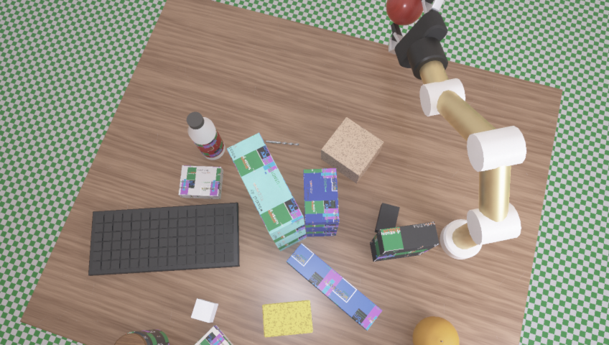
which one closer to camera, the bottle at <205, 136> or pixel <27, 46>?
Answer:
That would be the bottle at <205, 136>.
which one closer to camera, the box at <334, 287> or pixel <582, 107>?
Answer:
That would be the box at <334, 287>.
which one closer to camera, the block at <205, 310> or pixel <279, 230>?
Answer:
That would be pixel <279, 230>.
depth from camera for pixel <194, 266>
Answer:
92.2 centimeters.
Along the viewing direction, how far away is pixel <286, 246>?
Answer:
Close to 91.8 centimeters.
